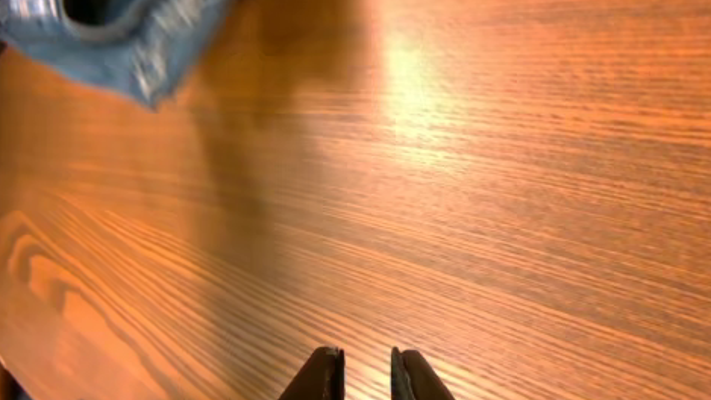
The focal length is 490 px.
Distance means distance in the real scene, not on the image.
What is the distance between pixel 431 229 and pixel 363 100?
0.09 meters

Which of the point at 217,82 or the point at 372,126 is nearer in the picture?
the point at 372,126

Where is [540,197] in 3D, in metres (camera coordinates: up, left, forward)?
(0.001, -0.089, 0.233)

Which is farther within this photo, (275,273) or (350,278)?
(275,273)

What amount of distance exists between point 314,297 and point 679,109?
231 millimetres

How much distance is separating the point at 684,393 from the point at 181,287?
0.37 metres

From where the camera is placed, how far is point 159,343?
454 millimetres

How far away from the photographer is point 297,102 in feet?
1.12

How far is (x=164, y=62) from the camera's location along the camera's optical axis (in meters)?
0.35

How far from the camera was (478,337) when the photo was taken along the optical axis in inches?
9.95

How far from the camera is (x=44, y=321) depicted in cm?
64.1

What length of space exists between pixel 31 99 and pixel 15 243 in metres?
0.21

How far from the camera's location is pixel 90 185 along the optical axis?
558mm

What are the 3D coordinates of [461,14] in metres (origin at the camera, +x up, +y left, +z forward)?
(0.100, -0.057, 0.261)

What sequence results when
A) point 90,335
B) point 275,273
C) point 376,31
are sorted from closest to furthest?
point 376,31 < point 275,273 < point 90,335

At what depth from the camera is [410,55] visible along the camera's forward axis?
0.28 metres

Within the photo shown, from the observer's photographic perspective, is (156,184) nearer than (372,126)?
No

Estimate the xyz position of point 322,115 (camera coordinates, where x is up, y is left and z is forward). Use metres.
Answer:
(0.056, 0.022, 0.327)

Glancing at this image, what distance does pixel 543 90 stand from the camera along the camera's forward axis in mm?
233

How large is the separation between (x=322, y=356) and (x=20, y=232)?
0.79 meters

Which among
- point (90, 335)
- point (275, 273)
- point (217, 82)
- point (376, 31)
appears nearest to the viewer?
point (376, 31)

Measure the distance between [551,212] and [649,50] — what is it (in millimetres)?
81

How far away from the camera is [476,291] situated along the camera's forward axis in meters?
0.25
